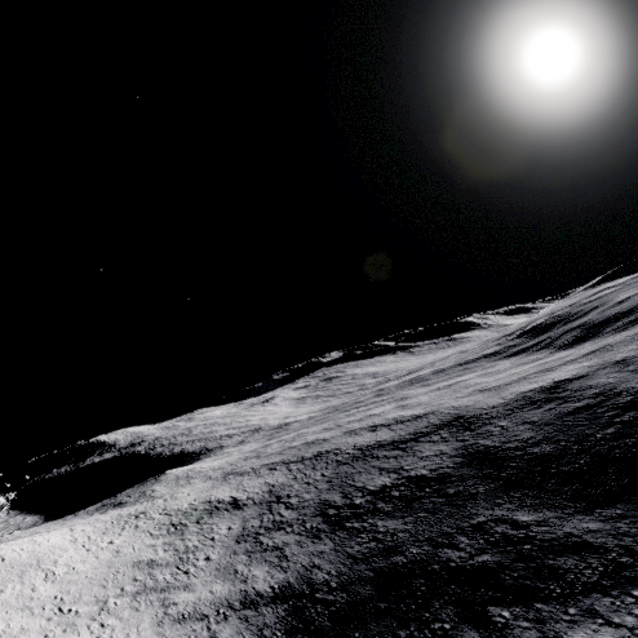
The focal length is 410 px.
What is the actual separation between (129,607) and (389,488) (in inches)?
1330

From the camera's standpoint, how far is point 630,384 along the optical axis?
55481mm

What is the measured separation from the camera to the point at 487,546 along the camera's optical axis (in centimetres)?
3731

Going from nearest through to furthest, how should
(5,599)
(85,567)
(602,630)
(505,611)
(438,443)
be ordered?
(602,630) → (505,611) → (5,599) → (85,567) → (438,443)

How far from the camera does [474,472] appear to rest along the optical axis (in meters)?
52.0

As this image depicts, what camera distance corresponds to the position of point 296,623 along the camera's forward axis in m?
37.9

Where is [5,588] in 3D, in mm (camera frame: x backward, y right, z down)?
(-49911, -37130, 32279)

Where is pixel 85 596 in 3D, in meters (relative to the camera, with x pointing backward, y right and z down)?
(-48.28, -26.87, 32.31)

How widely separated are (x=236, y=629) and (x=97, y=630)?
14.7m

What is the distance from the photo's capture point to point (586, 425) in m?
49.9

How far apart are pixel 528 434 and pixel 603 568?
2767 centimetres

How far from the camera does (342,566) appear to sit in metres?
43.9

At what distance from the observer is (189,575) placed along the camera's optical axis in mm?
50042

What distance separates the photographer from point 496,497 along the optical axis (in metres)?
44.2

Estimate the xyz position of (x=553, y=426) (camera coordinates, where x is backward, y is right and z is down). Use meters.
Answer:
(-54.08, 31.45, 14.65)

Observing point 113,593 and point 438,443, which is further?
point 438,443

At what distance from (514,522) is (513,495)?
15.7 feet

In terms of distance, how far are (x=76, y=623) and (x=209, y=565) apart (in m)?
14.3

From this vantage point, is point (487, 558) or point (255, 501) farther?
point (255, 501)

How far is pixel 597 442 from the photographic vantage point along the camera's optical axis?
1775 inches

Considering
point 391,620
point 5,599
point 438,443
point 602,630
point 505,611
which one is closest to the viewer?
point 602,630

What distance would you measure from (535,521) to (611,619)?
43.2 feet

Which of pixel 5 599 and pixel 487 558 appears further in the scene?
pixel 5 599
